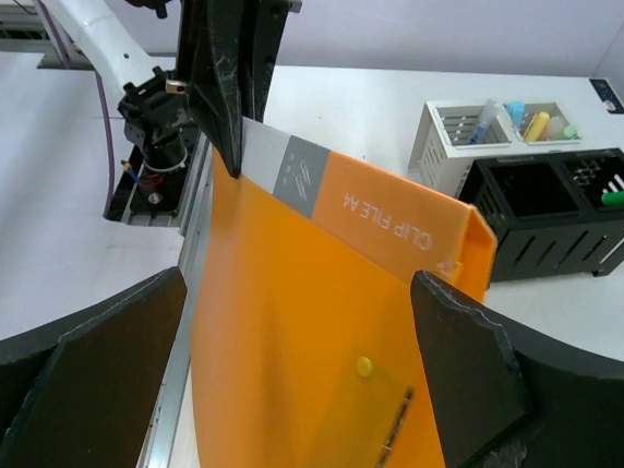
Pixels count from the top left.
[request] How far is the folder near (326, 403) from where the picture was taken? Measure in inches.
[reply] About 7.4 inches.
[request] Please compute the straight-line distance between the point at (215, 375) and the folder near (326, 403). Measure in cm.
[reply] About 14.4 centimeters.
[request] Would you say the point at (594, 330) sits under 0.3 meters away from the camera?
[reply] No.
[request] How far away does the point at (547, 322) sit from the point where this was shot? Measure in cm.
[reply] About 51.5 centimeters.
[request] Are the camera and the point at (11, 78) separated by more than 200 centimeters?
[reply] No.
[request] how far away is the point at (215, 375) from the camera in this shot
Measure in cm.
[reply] About 30.8 centimeters.
